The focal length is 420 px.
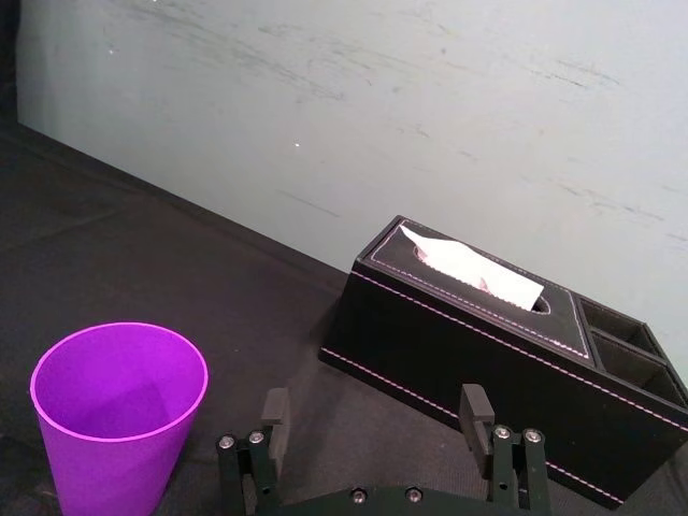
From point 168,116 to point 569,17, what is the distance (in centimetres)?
67.4

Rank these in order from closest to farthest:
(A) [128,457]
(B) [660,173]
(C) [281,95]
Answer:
1. (A) [128,457]
2. (B) [660,173]
3. (C) [281,95]

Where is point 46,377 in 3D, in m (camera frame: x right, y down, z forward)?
(-0.120, 0.045, 0.167)

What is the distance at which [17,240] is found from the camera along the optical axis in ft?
1.151

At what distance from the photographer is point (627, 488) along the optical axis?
0.951 feet

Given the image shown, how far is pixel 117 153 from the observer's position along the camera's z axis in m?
0.861

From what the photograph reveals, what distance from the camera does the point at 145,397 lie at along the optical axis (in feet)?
0.707

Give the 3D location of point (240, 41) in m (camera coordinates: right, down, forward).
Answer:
(-0.179, -0.371, 0.697)

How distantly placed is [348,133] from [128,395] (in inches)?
22.36

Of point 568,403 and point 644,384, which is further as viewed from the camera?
point 644,384

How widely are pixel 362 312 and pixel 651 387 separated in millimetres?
221

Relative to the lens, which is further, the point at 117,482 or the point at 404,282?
the point at 404,282

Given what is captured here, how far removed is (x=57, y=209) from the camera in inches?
16.06

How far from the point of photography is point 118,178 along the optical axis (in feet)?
1.651

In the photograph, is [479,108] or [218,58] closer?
[479,108]

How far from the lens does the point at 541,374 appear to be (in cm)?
28.2

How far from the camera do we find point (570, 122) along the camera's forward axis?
0.585 m

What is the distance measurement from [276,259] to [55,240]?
20.2 cm

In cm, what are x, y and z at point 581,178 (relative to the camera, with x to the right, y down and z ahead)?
(33.6, -12.4, 60.6)

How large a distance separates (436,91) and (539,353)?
0.471 meters

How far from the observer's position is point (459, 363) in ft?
0.989

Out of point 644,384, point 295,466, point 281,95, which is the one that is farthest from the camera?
point 281,95

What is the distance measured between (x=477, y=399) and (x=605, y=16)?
0.588m
